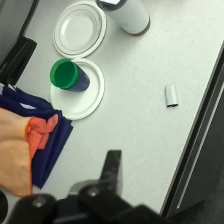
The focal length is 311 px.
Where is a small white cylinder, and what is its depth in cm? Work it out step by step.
Position in the image: (171, 95)
Edge pixels: (170, 84), (172, 107)
Span in the image = sqrt((172 - 170)^2 + (107 - 84)^2) = 23 px
Actual span: about 5.5 cm
Distance = focal length * actual span / span in the image = 311 * 5.5 / 23 = 74.4 cm
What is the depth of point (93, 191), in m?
0.115
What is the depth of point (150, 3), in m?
0.823
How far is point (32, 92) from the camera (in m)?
0.905
